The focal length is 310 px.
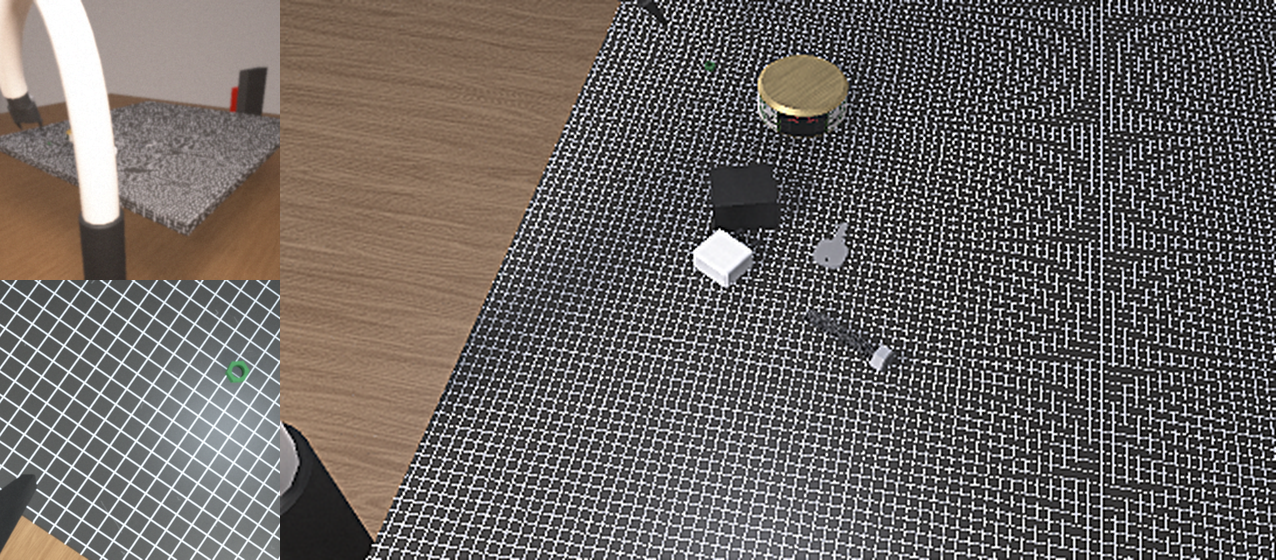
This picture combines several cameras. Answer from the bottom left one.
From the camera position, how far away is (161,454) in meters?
0.149

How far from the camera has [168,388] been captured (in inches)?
5.87

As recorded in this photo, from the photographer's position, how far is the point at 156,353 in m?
0.150

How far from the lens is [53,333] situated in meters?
0.153

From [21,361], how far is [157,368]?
0.065 meters

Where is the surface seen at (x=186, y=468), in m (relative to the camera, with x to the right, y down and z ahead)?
(0.023, 0.024, 0.148)

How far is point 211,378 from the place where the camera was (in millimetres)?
148

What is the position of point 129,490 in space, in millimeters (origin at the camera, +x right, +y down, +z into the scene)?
(-5, 34, 149)

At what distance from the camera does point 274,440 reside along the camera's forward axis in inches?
5.73

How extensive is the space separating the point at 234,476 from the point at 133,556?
0.062 m

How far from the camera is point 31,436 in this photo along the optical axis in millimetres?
153

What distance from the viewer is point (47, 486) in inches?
5.98

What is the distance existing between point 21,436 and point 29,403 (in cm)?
1.6

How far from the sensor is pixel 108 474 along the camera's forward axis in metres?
0.150

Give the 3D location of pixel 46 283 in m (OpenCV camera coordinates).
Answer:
(-0.045, -0.066, 0.154)
